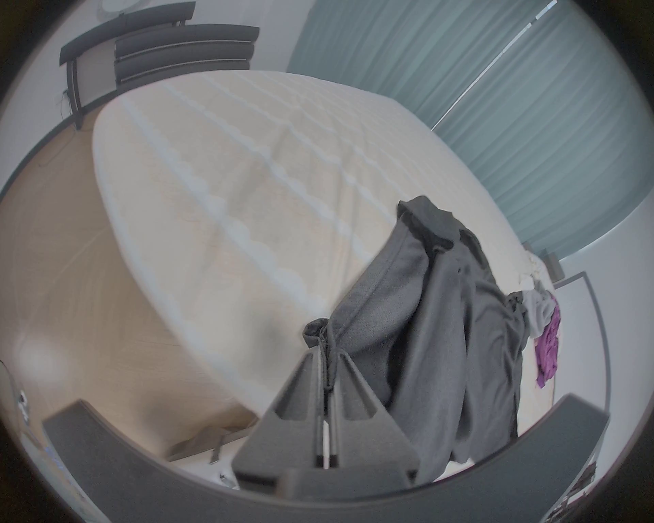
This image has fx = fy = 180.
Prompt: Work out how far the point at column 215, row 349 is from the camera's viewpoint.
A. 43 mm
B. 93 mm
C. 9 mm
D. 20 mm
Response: B

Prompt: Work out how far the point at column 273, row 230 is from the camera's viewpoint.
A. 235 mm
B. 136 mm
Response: B

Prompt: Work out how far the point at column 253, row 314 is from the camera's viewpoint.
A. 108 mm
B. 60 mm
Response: A

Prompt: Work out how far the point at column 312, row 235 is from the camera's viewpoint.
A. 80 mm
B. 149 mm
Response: B

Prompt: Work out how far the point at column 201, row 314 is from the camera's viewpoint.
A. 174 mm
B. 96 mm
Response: B

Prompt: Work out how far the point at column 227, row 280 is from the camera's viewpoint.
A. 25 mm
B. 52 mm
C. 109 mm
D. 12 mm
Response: C

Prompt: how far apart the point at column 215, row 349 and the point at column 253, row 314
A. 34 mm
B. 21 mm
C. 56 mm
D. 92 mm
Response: A

